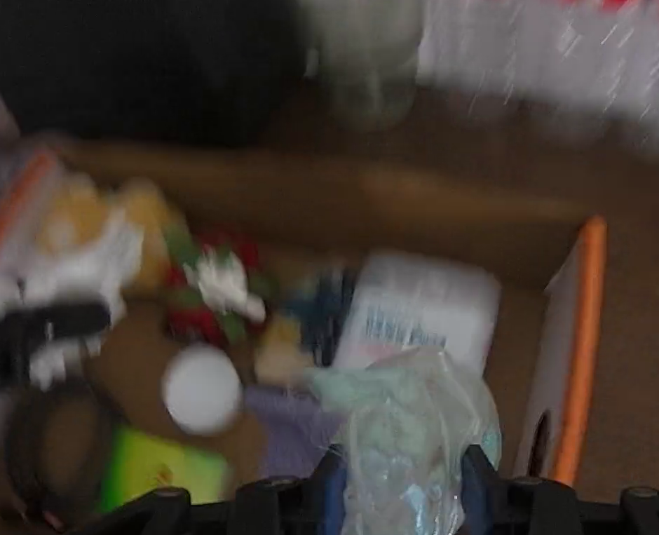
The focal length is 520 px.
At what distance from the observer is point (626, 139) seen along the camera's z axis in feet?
1.003

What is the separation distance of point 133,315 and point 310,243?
120mm

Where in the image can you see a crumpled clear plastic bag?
(411,447)

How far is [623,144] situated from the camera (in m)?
0.305

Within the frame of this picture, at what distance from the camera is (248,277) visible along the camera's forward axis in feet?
0.897

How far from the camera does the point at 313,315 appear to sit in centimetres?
25.5

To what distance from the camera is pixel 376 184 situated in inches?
9.38

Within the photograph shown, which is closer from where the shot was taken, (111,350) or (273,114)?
(111,350)

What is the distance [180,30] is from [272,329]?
0.181 m

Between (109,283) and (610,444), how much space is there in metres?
0.266

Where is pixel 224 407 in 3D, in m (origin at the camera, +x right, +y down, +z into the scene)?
(-0.053, 0.068, 0.248)

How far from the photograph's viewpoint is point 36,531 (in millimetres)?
233

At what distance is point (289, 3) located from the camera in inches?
13.83

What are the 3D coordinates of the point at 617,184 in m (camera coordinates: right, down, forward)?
(0.178, -0.057, 0.290)

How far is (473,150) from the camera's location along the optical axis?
32.7cm

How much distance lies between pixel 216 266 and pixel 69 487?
0.503ft

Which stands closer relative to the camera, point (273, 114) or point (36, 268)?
point (36, 268)
